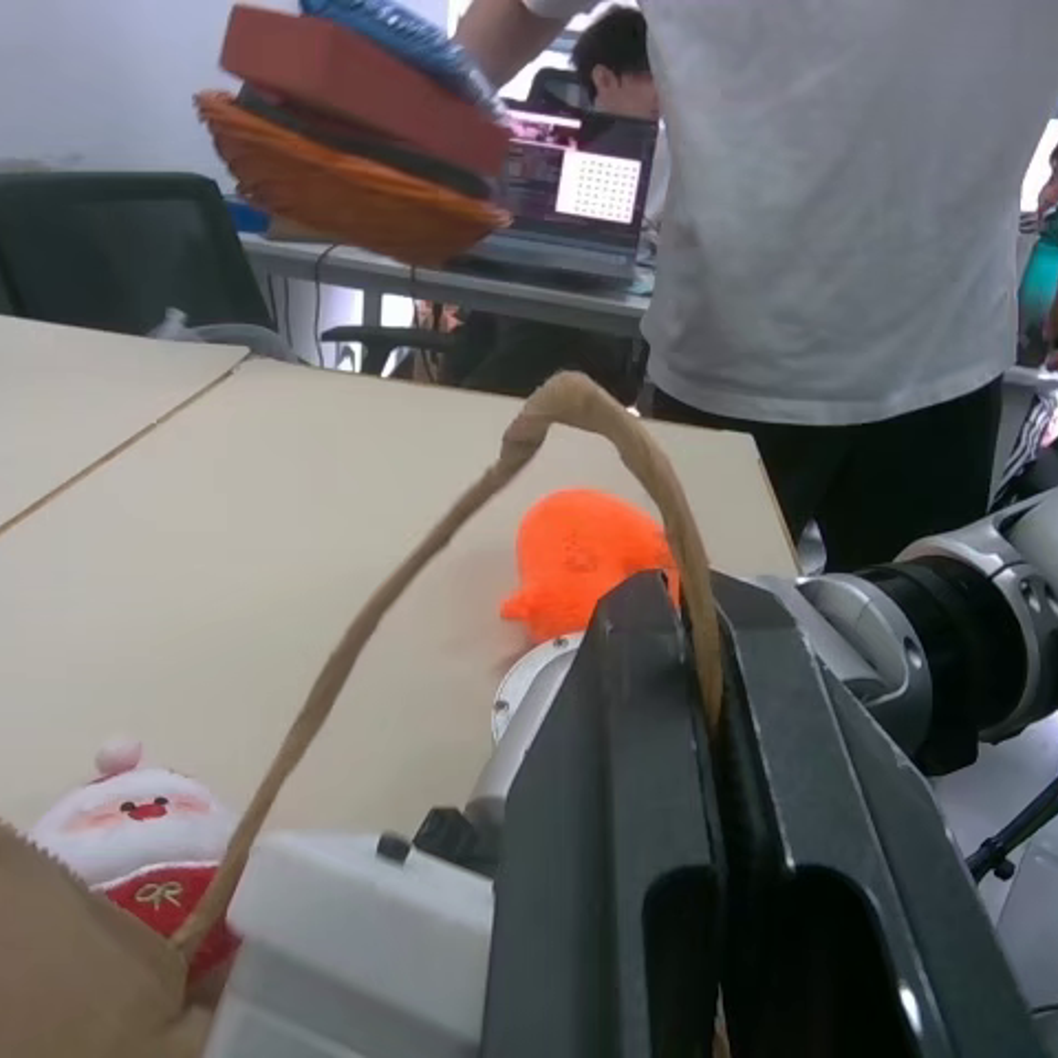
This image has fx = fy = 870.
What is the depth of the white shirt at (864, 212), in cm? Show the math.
Actual span ~ 33.2 cm
Opposite edges: (664, 212), (1017, 212)
Span in the image = 1017 - 664 = 353 px
Depth = focal length * actual span / span in the image = 870 * 33.2 / 353 = 81.8 cm
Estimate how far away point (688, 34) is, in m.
0.770
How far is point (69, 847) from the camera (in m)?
0.246
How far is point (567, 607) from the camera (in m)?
0.395
